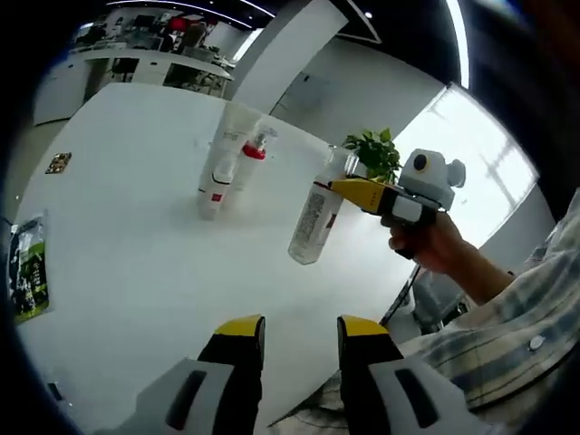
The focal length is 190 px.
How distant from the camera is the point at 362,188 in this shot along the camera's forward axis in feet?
0.523

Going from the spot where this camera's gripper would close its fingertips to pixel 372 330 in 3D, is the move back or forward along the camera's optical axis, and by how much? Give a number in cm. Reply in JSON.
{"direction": "back", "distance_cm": 4.4}

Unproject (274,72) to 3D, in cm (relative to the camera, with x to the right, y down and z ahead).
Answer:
(-32.6, -210.3, 190.9)

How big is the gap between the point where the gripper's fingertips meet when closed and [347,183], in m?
0.106

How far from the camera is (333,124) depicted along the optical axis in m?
2.490

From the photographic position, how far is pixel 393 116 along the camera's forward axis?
196.1cm

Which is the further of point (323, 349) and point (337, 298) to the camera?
point (337, 298)

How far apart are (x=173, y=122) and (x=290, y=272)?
0.527 m

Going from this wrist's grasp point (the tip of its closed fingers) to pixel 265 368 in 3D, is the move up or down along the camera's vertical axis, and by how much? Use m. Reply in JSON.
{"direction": "down", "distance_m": 0.129}

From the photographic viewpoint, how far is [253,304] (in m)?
0.252

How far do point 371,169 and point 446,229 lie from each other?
828 millimetres

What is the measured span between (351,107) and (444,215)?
2771mm

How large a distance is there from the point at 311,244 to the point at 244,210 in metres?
0.224

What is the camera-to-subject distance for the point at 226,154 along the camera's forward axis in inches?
9.64

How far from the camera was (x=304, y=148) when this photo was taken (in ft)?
3.066

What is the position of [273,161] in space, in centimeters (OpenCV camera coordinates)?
(-8.3, -22.0, 59.7)

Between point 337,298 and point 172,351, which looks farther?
point 337,298

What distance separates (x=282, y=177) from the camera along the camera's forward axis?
1.841ft

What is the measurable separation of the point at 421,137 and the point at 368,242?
2118 millimetres

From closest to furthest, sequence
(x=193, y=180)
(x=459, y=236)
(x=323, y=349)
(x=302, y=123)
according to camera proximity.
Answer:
1. (x=459, y=236)
2. (x=323, y=349)
3. (x=193, y=180)
4. (x=302, y=123)

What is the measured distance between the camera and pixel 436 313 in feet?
3.136

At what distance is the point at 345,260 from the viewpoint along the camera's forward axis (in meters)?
0.473

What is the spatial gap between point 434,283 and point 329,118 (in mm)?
2571

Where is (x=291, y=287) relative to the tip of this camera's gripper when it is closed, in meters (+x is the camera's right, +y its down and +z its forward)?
(-0.009, 0.049, 0.190)

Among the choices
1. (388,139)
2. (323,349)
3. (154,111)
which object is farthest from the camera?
(388,139)

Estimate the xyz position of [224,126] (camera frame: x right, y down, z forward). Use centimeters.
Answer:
(-10.0, -13.8, 21.8)
